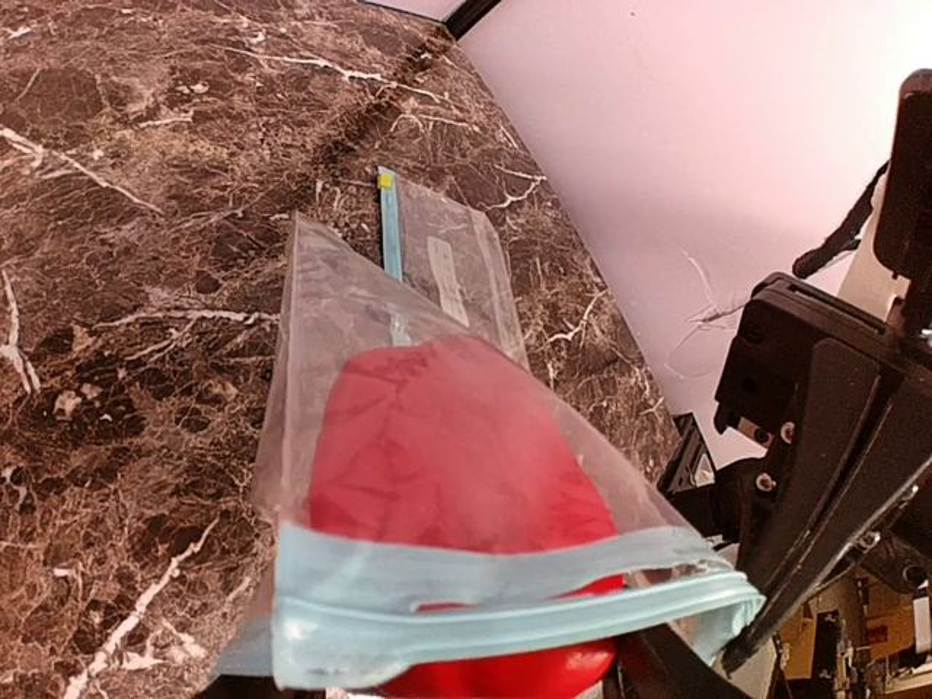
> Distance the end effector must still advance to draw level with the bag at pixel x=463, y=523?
About 8 millimetres.
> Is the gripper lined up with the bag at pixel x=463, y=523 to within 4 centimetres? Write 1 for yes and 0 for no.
1
